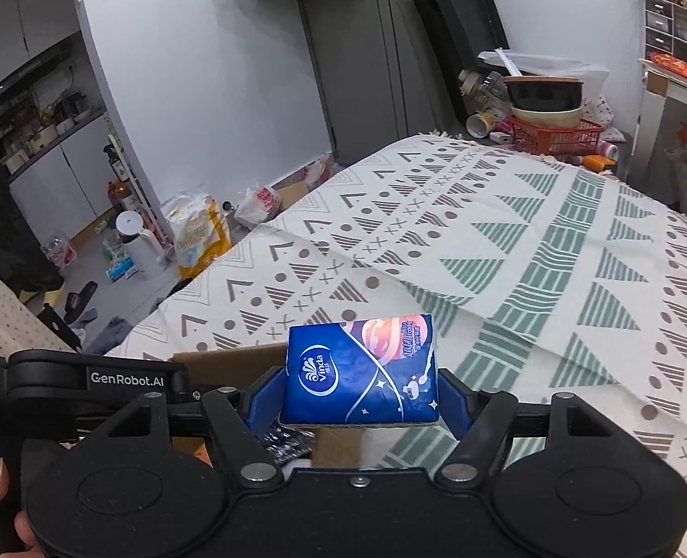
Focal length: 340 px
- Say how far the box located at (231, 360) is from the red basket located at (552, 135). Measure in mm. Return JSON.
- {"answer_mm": 627}
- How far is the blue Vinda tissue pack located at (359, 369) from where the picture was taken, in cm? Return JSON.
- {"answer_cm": 13.0}
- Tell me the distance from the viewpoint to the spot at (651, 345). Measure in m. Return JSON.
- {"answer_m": 0.234}
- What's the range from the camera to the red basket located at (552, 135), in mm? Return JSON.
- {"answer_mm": 506}
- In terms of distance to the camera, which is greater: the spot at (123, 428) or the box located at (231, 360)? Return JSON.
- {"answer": "box located at (231, 360)"}
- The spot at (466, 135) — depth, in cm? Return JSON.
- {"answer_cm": 75.8}
